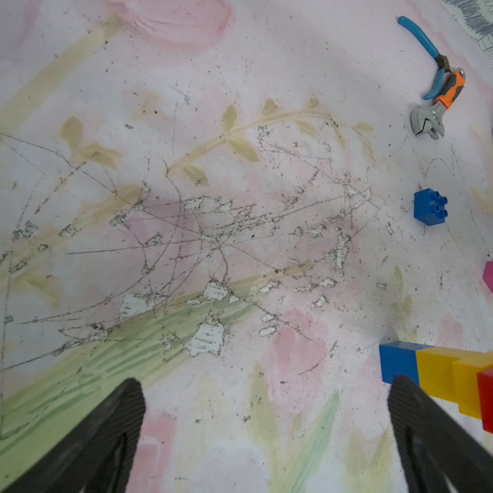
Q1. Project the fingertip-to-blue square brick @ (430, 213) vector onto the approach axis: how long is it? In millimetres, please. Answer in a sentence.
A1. The remaining forward travel before the fingers are even with the blue square brick @ (430, 213) is 242mm.

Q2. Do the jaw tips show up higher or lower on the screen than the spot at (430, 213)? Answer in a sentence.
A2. The jaw tips are lower in the image.

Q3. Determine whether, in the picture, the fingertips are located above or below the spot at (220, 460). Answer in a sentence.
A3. The fingertips appear above the spot at (220, 460) in the picture.

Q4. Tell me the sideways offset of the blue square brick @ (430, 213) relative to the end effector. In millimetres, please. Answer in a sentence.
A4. Centering the tool tip on the blue square brick @ (430, 213) calls for a sideways translation of 191mm to the right.

